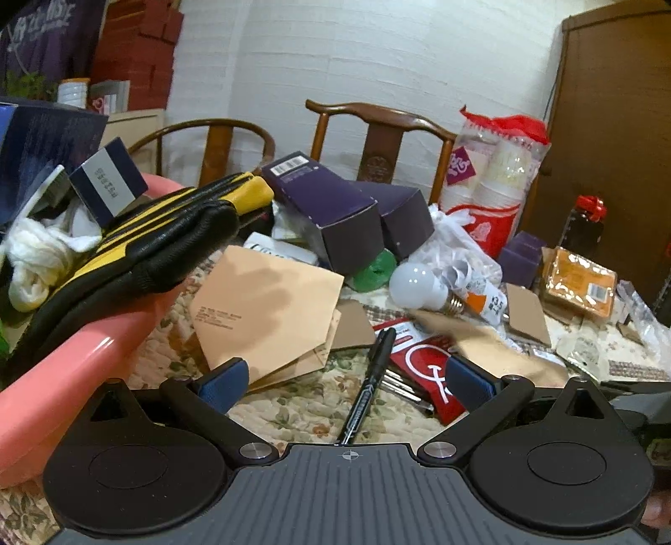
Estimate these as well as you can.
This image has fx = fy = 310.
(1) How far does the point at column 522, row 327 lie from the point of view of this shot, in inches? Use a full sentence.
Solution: The depth of the point at column 522, row 327 is 11.7 inches.
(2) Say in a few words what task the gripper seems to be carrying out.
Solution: Reaching for or picking up a pen
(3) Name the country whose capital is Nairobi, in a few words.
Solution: Kenya
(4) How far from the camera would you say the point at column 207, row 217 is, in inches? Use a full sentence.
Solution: The distance between the lens and the point at column 207, row 217 is 3.0 inches.
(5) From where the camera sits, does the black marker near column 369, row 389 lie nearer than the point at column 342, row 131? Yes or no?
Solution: yes
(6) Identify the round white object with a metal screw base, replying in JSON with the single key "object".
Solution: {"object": "light bulb"}
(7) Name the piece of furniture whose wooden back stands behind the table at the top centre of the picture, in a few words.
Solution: A wooden chair
